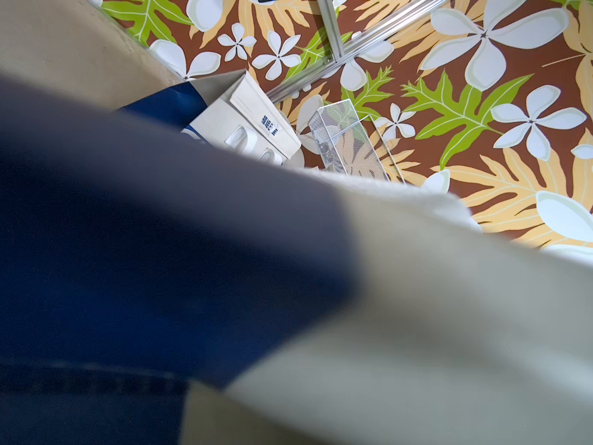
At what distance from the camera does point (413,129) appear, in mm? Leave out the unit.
661
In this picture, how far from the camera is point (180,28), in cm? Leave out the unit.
54.1
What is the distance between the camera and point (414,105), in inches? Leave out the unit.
26.3
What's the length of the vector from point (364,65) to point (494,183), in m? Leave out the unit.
0.444
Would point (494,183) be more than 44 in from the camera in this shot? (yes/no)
No
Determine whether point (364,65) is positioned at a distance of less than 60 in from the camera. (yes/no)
Yes
